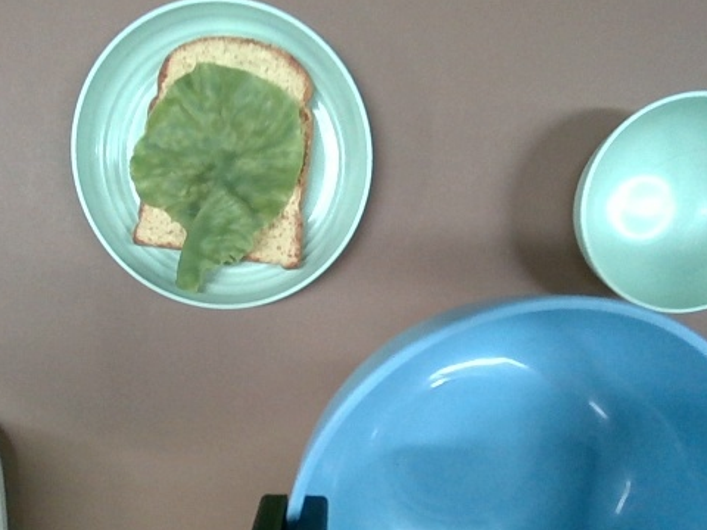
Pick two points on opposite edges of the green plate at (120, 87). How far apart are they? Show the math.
Real size ~ 19.9 cm
Edges: (72, 152), (371, 152)
Size in pixels = 371 - 72 = 299 px
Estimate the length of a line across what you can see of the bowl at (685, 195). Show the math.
Real size ~ 13.6 cm
Edges: (684, 93), (684, 311)
Size in pixels = 311 - 93 = 218 px
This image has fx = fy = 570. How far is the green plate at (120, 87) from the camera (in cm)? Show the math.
Distance = focal length * real size / size in pixels = 570 * 19.9 / 299 = 37.9 cm
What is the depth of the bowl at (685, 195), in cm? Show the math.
Distance = focal length * real size / size in pixels = 570 * 13.6 / 218 = 35.6 cm
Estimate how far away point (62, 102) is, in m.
0.393
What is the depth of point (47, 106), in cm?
39.3
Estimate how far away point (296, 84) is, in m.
0.368
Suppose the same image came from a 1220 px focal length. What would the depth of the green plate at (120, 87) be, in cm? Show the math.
Distance = focal length * real size / size in pixels = 1220 * 19.9 / 299 = 81.2 cm
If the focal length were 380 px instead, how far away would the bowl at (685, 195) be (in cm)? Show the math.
Distance = focal length * real size / size in pixels = 380 * 13.6 / 218 = 23.7 cm
